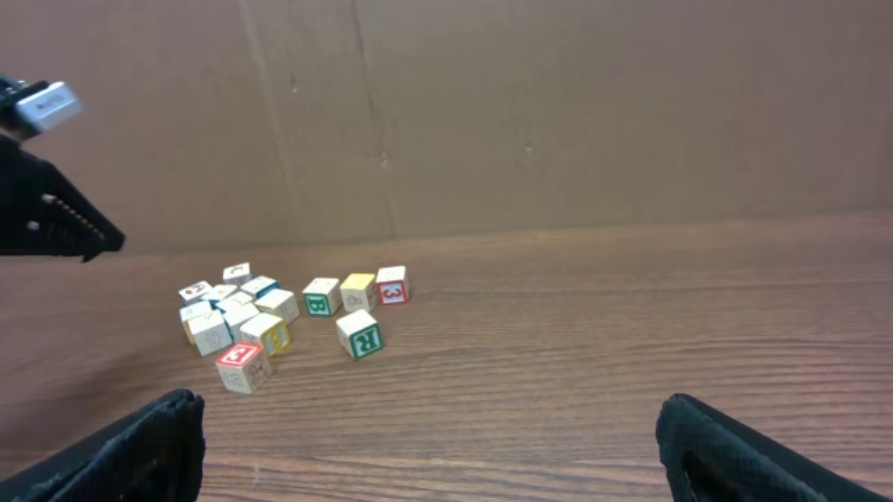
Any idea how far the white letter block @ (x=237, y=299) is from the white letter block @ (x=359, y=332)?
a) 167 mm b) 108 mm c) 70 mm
a
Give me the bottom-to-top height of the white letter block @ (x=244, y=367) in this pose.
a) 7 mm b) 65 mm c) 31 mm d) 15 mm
c
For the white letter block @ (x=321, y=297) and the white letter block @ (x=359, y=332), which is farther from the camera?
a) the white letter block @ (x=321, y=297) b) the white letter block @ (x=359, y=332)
a
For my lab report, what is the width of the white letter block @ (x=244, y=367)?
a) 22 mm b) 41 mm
b
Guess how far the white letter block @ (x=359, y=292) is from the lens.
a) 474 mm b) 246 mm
a
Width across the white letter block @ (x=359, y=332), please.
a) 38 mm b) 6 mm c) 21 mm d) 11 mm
a
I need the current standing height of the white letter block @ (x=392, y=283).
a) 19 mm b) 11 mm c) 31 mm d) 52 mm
c
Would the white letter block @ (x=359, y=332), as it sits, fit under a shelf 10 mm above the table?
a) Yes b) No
b
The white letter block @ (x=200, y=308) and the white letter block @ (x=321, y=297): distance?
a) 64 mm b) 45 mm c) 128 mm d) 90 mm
c
